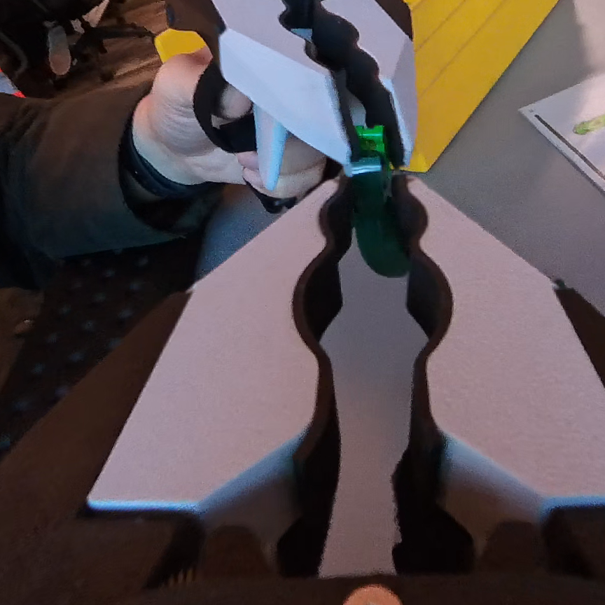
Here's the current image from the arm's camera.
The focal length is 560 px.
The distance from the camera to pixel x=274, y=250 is 0.107 metres.
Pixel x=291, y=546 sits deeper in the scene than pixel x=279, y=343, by 0.136 metres.
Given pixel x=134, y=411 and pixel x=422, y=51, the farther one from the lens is pixel x=422, y=51.
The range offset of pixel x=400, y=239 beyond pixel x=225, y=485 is 0.063 metres.
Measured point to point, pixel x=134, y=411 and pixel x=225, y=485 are 0.018 metres apart.
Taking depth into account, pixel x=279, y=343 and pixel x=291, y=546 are 0.159 metres apart.
